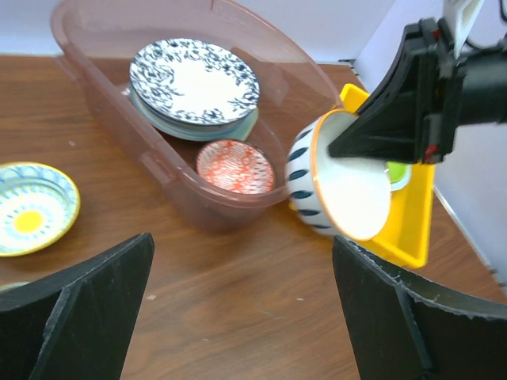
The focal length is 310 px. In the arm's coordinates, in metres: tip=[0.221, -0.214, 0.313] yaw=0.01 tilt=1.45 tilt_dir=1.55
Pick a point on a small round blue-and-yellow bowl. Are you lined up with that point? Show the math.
Small round blue-and-yellow bowl: pixel (32, 210)
Going straight down, the gripper lands at: (180, 341)
Gap right in the picture: about -0.213 m
Gap up in the picture: about 0.144 m
Picture right, in the arm's axes = (cos(yaw), sin(yaw)) = (cos(0.01), sin(0.01)) = (1.000, 0.010)
Picture up, in the arm's axes = (-sin(yaw), cos(yaw)) = (-0.010, 1.000)
Move = gap right * picture right + gap up * picture up = -0.213 * (1.000, 0.010) + 0.144 * (-0.010, 1.000) = (-0.214, 0.142) m
Goal = tip + move = (0.221, -0.214) + (-0.214, 0.142) = (0.007, -0.072) m
Distance to move = sqrt((-0.214)^2 + 0.142^2) = 0.257 m
Lined up (within 0.02 m)? 0.257 >= 0.02, so no
